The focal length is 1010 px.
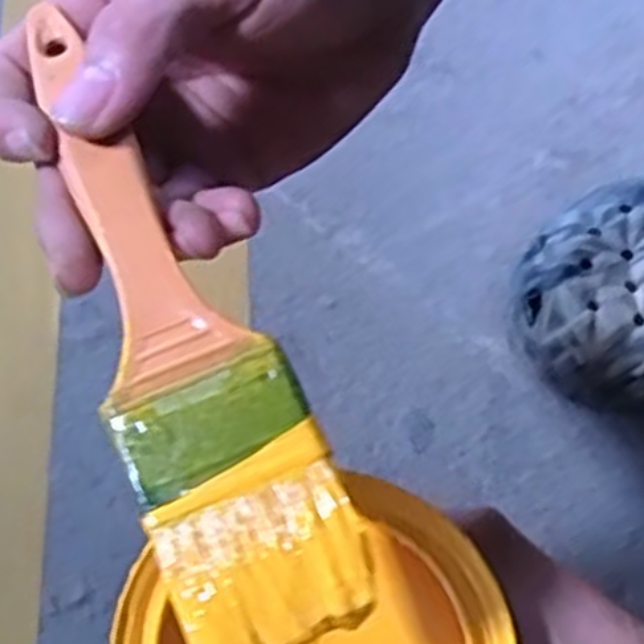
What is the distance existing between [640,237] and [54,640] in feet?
1.098

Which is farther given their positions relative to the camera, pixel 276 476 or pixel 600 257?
pixel 600 257

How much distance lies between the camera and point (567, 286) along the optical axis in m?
0.491

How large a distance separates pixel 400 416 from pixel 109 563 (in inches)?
6.25

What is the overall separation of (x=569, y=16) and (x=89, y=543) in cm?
44.1

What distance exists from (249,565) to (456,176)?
0.398 meters

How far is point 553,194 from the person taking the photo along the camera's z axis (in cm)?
58.4

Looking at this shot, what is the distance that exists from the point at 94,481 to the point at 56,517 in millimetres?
25

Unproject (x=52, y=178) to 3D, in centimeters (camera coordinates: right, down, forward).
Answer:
(-7.2, -3.9, 26.8)

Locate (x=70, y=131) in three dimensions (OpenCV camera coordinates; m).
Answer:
(-0.063, -0.048, 0.253)

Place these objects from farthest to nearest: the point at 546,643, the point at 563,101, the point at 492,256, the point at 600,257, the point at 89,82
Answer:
the point at 563,101
the point at 492,256
the point at 600,257
the point at 546,643
the point at 89,82

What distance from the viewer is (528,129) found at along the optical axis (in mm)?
608

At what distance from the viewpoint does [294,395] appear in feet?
0.783

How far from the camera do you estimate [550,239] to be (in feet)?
1.696

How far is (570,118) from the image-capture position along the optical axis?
615 millimetres

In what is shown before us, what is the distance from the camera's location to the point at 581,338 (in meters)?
0.476

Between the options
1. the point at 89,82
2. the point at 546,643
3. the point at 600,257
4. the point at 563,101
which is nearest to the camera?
the point at 89,82

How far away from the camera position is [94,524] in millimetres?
456

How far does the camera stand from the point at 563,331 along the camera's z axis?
48.0 cm

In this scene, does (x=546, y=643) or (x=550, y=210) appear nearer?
(x=546, y=643)

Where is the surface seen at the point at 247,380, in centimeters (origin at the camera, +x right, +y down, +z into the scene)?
(-1.8, 1.4, 23.9)

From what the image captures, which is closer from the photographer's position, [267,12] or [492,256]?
[267,12]

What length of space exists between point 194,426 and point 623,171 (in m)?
0.430
